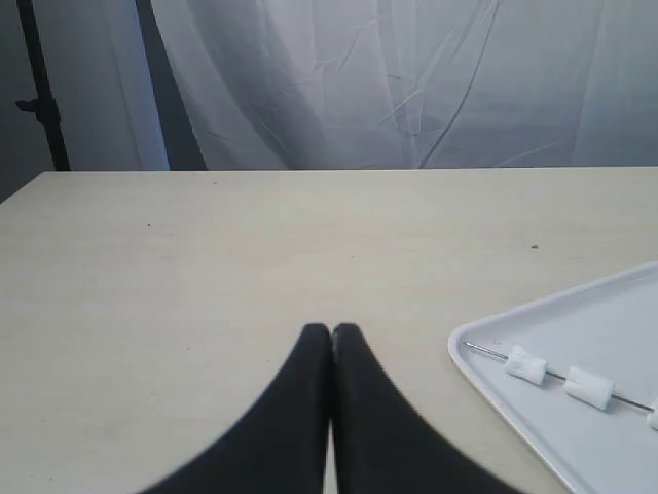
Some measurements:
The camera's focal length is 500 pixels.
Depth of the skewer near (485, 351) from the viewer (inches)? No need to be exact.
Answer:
15 in.
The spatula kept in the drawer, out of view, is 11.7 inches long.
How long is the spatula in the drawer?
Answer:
The spatula in the drawer is 11.7 inches long.
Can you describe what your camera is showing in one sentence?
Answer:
A pale tabletop with a white tray at the right holding a thin skewer threaded with white chunks, my dark gripper fingers at the bottom, and translucent sheeting behind the table.
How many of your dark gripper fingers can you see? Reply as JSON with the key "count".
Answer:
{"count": 2}
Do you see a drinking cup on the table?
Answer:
No, there is no drinking cup on the table.
